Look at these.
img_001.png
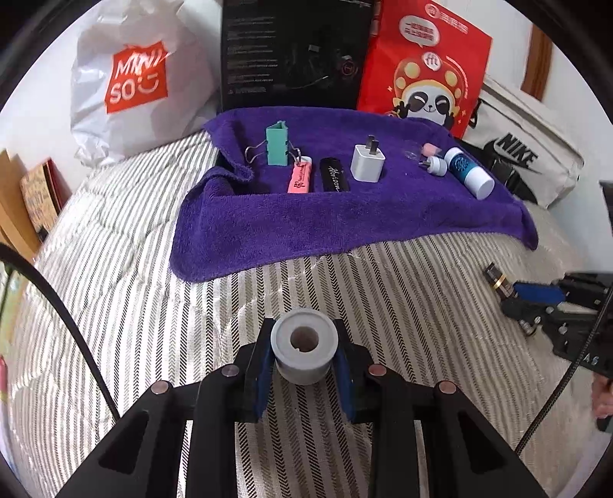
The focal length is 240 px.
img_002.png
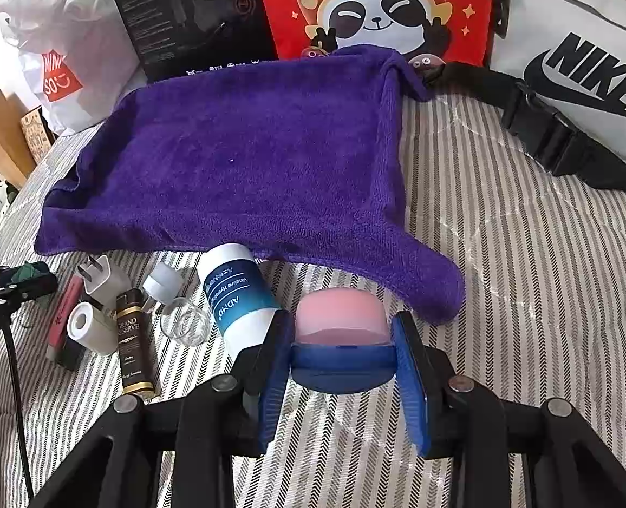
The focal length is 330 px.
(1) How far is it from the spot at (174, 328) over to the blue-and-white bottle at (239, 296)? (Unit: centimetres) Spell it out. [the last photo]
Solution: seven centimetres
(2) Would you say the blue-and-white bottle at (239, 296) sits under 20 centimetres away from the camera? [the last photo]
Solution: yes
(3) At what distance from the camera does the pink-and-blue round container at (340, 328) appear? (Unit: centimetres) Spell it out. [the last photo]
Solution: eleven centimetres
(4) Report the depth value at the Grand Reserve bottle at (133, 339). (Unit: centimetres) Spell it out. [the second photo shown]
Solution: nineteen centimetres
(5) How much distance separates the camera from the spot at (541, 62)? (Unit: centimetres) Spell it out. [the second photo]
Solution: twenty-one centimetres
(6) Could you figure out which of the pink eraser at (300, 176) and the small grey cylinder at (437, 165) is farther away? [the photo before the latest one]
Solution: the small grey cylinder
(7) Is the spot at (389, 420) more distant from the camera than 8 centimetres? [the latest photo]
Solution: yes
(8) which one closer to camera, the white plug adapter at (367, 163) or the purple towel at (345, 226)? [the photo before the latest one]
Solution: the purple towel
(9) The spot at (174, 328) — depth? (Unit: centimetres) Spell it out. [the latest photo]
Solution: twenty centimetres
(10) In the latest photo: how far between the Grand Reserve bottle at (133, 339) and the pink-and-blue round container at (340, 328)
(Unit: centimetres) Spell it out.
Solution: sixteen centimetres
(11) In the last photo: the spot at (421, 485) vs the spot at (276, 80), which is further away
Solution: the spot at (276, 80)
